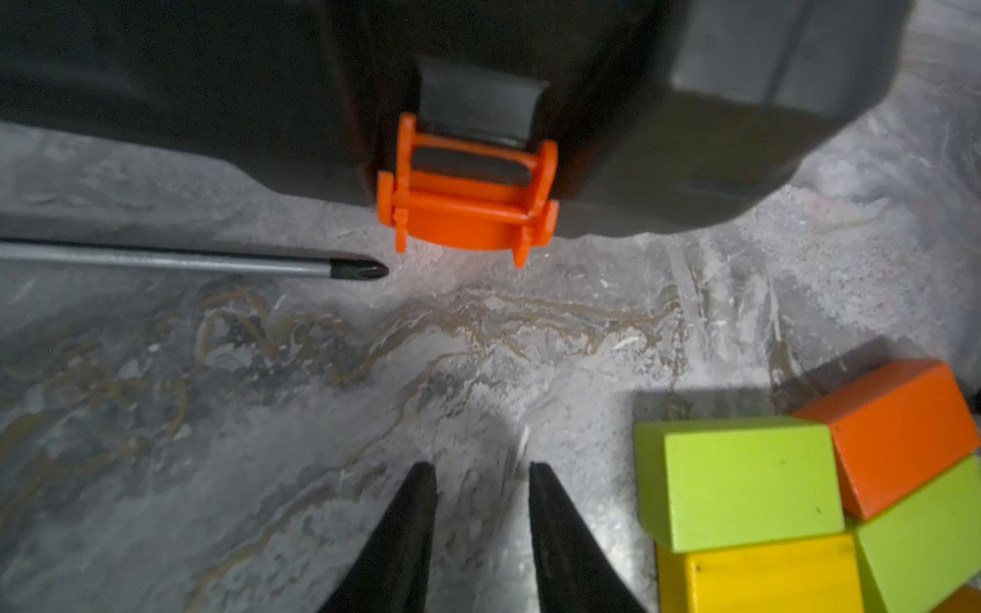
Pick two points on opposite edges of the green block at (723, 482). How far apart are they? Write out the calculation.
True span ≈ 5.8 cm
Opposite edges: (638, 489), (836, 475)
Apparent span = sqrt((836 - 638)^2 + (489 - 475)^2) = 198 px
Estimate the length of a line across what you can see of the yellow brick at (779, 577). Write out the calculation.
True span ≈ 5.8 cm
Opposite edges: (659, 585), (858, 573)
Apparent span = sqrt((858 - 659)^2 + (585 - 573)^2) = 199 px
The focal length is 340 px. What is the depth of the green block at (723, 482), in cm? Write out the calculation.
Depth = focal length * true span / apparent span = 340 * 5.8 / 198 = 10.0 cm
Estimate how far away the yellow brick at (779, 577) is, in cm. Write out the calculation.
Depth = focal length * true span / apparent span = 340 * 5.8 / 199 = 9.9 cm
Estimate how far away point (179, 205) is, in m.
0.091
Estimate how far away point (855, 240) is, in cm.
13.4
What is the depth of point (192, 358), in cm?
8.8
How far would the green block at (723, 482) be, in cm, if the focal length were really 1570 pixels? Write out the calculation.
Depth = focal length * true span / apparent span = 1570 * 5.8 / 198 = 46.0 cm
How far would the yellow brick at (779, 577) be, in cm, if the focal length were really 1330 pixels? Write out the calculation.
Depth = focal length * true span / apparent span = 1330 * 5.8 / 199 = 38.8 cm
